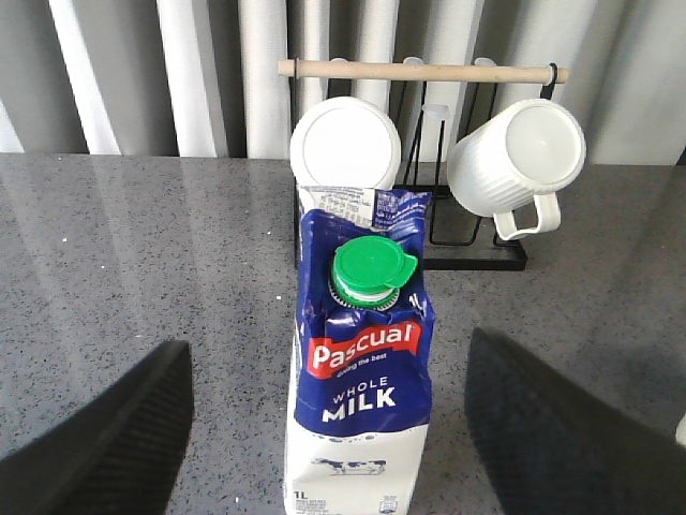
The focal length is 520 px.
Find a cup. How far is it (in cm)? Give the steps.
Location: (525, 155)
Edge pixels: (470, 210), (582, 132)
Span in pixels = sqrt((582 - 470)^2 + (210 - 132)^2) = 136 px
Actual span ≈ 11.0 cm
Distance from the camera = focal length * actual span / span in pixels = 520 * 11.0 / 136 = 42.1 cm
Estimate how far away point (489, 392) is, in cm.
10.0
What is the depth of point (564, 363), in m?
0.426
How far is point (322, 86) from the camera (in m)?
0.557
